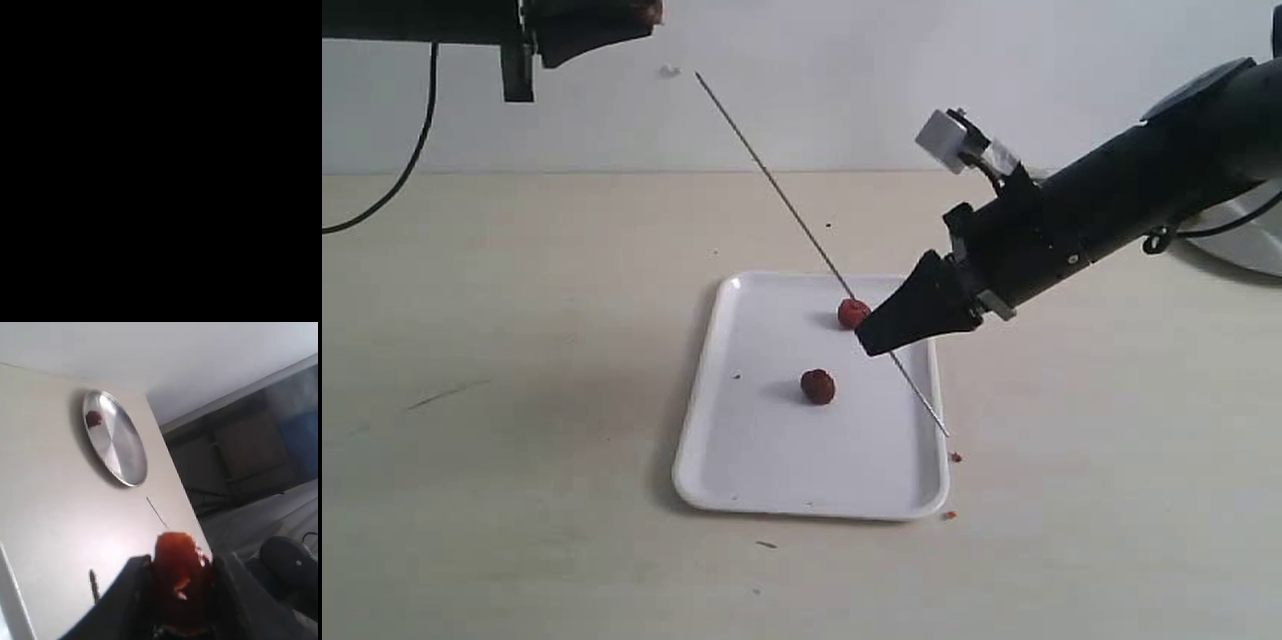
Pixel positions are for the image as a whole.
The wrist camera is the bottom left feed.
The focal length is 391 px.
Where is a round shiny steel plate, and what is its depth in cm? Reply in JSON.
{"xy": [117, 448], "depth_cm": 76.1}
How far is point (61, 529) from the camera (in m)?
0.529
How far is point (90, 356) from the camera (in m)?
0.655
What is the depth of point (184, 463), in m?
3.108
